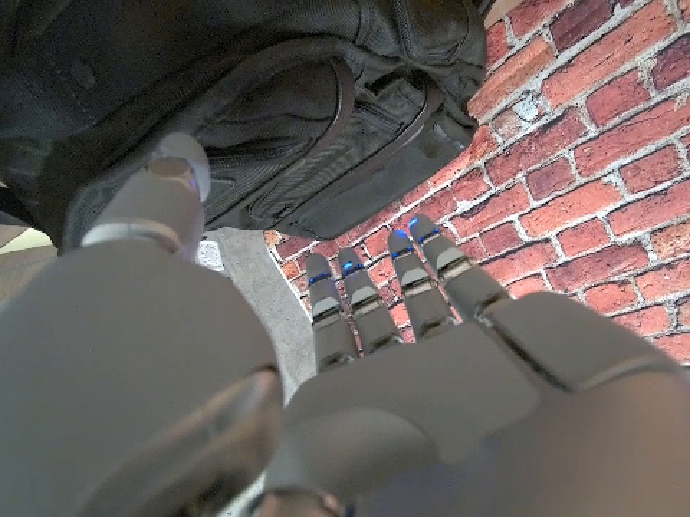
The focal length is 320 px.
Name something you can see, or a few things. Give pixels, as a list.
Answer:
- backpack (203, 99)

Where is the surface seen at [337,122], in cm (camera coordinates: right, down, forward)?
(-0.5, -9.6, 24.9)

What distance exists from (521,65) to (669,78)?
0.23 m

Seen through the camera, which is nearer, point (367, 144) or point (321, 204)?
point (367, 144)

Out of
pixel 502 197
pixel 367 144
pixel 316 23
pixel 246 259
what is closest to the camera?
pixel 316 23

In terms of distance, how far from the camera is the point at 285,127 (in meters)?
0.23

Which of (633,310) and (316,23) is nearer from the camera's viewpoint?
(316,23)

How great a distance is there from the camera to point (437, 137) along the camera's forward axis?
393mm

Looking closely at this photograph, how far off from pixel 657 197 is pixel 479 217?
1.069 feet

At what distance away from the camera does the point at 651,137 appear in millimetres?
533

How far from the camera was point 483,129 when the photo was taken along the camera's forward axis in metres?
0.69

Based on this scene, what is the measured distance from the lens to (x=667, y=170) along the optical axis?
0.53m

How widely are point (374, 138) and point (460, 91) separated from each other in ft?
0.43

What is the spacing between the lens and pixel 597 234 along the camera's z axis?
0.63m

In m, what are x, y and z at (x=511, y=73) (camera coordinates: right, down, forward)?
(0.334, -0.340, 0.625)

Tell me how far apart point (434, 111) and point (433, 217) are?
49.8cm

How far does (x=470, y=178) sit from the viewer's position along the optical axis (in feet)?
2.44

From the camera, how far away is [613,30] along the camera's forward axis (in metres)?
0.52
